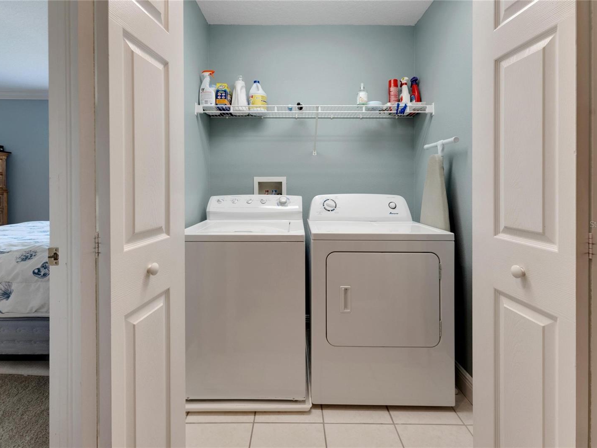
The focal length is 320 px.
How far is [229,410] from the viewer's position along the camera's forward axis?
5.42ft

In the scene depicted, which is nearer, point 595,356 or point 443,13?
point 595,356

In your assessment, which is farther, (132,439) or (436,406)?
(436,406)

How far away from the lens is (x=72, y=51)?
699 mm

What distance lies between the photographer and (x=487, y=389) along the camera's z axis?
3.57 ft

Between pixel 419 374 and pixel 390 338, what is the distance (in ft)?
0.77

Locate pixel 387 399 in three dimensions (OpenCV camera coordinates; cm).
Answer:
(46, 90, 166)

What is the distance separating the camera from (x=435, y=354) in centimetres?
165

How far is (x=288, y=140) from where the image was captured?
8.16 feet

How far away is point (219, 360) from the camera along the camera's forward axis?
5.43 ft

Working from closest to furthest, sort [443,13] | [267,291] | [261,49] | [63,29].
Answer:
[63,29] < [267,291] < [443,13] < [261,49]

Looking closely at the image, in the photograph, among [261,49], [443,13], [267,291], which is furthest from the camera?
[261,49]

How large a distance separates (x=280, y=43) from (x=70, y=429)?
8.35 ft

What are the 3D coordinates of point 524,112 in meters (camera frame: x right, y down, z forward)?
(0.62, -0.31, 0.90)

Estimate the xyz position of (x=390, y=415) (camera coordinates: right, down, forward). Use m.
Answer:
(0.47, 0.97, 1.65)

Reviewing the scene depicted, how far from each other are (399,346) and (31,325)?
1600 millimetres

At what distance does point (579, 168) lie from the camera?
753 millimetres

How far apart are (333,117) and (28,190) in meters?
2.06

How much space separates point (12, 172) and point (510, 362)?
249 centimetres

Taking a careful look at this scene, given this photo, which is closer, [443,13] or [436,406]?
[436,406]

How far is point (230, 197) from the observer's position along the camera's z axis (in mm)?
2302

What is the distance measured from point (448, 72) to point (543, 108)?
132 cm

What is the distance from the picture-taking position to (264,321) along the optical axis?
1642 millimetres
